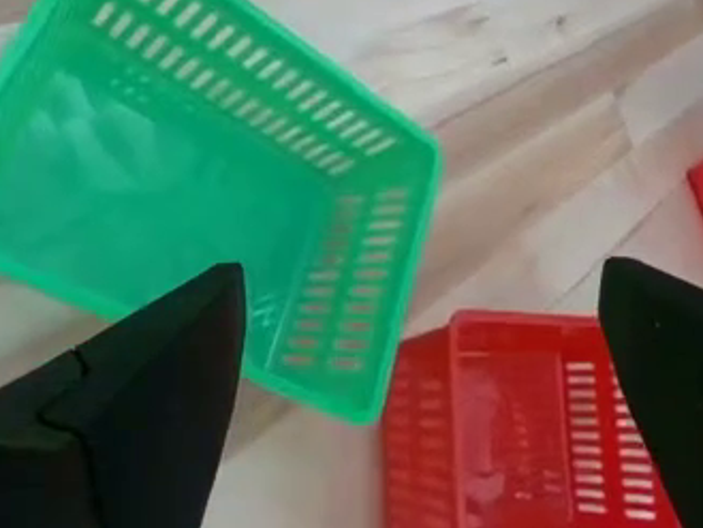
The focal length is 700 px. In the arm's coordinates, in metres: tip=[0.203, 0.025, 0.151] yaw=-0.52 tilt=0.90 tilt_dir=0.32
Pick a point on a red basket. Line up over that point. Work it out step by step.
Red basket: at (520, 473)
Spot straight below the gripper: (75, 333)
Offset right in the image: about 0.223 m
Offset up in the image: about -0.063 m
Image right, in the arm's axes = (cos(yaw), sin(yaw)) = (cos(-0.52), sin(-0.52)) = (0.868, -0.497)
Image up, in the arm's axes = (-sin(yaw), cos(yaw)) = (0.497, 0.868)
Move = offset right * image right + offset up * image up = 0.223 * (0.868, -0.497) + (-0.063) * (0.497, 0.868) = (0.162, -0.166) m
Target = tip + move = (0.203, 0.025) + (0.162, -0.166) = (0.365, -0.141) m
Distance to move = sqrt(0.162^2 + (-0.166)^2) = 0.232 m
Already lined up (within 0.02 m)? 0.232 >= 0.02, so no
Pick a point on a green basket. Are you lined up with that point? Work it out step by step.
Green basket: at (169, 146)
Spot straight below the gripper: (75, 333)
Offset right in the image: about 0.029 m
Offset up in the image: about 0.072 m
Image right, in the arm's axes = (cos(yaw), sin(yaw)) = (cos(-0.52), sin(-0.52)) = (0.868, -0.497)
Image up, in the arm's axes = (-sin(yaw), cos(yaw)) = (0.497, 0.868)
Move = offset right * image right + offset up * image up = 0.029 * (0.868, -0.497) + 0.072 * (0.497, 0.868) = (0.061, 0.048) m
Target = tip + move = (0.203, 0.025) + (0.061, 0.048) = (0.264, 0.073) m
Distance to move = sqrt(0.061^2 + 0.048^2) = 0.078 m
Lined up (within 0.02 m)? 0.078 >= 0.02, so no
